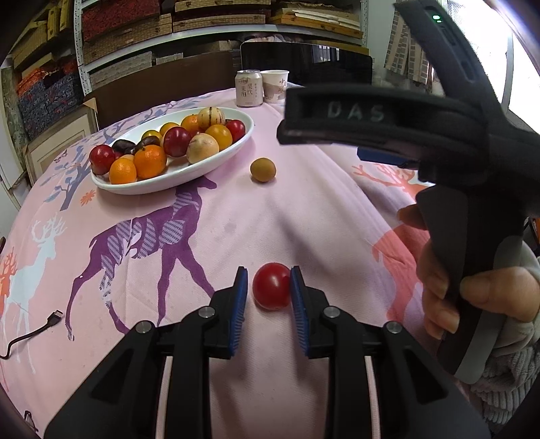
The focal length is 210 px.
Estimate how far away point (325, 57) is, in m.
1.993
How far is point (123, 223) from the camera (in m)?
0.191
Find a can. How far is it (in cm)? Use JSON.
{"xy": [249, 88], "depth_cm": 40.5}
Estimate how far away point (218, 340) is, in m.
0.067
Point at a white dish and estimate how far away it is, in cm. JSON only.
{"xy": [216, 160], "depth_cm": 21.1}
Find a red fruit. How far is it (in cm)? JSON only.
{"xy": [272, 286], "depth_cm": 12.7}
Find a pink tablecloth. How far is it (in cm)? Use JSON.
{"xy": [304, 216], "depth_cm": 19.4}
